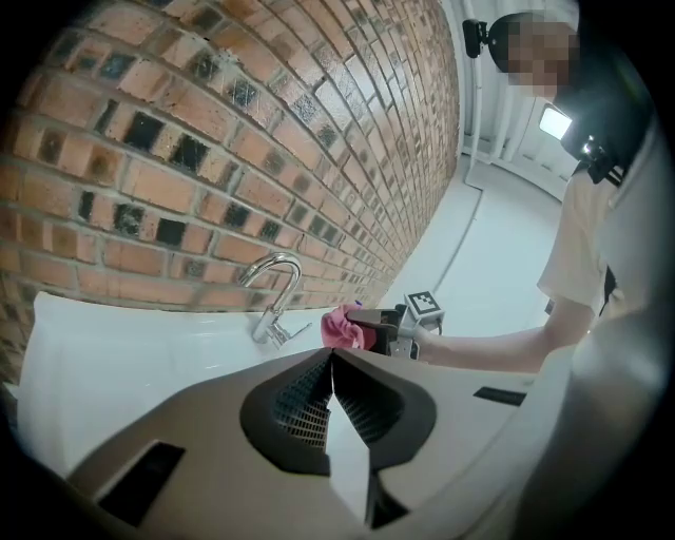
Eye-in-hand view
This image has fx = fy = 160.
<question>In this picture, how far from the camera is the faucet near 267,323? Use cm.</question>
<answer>It's about 36.4 cm away.</answer>
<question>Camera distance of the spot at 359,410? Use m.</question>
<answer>Estimated at 0.074 m.</answer>
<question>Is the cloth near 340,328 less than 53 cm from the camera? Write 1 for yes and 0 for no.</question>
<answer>1</answer>
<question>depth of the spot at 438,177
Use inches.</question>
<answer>Close to 37.7 in.</answer>
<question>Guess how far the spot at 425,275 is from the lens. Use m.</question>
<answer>Maybe 1.382 m.</answer>
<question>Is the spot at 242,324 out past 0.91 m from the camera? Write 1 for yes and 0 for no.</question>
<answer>0</answer>
